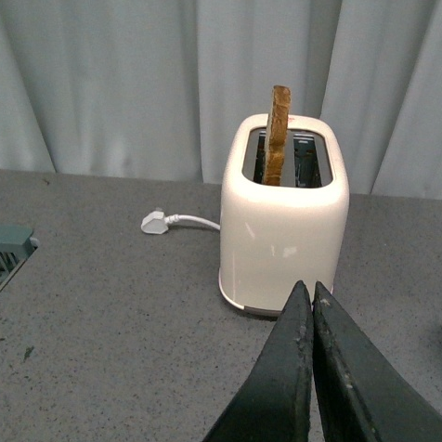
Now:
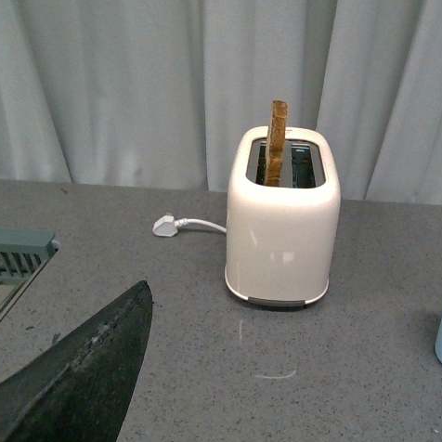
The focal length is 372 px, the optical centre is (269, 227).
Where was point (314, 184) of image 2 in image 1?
[319, 182]
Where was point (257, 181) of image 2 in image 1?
[255, 177]
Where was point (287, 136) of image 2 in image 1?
[289, 125]
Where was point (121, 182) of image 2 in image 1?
[108, 172]
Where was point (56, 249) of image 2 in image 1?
[35, 247]
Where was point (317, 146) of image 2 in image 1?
[322, 137]
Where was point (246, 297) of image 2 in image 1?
[242, 306]
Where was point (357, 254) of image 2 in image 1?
[363, 256]
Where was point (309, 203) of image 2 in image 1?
[314, 205]
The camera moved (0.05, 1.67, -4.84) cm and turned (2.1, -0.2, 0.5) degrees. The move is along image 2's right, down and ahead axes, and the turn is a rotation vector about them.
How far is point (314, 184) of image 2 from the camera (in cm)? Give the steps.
In image 1: (319, 182)
Lens distortion: small
Without the rotation = (319, 182) rotated by (-2.1, 0.2, -0.5) degrees = (320, 195)
Parallax in y = 195 - 184 = 11 px
Pixels from centre = 195 - 227 = -32 px
Depth = (focal length * move down - pixels from centre * move ahead) / parallax = (372 * 1.67 - (-32) * (-4.84)) / 11 = (621.24 - 154.88) / 11 = 466.36 / 11 = 42.4 cm
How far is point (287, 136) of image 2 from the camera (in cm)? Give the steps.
In image 1: (289, 125)
Lens distortion: small
Without the rotation = (289, 125) rotated by (-2.1, 0.2, -0.5) degrees = (289, 139)
Parallax in y = 139 - 136 = 3 px, too small to triangulate
Depth ≈ 52.4 cm
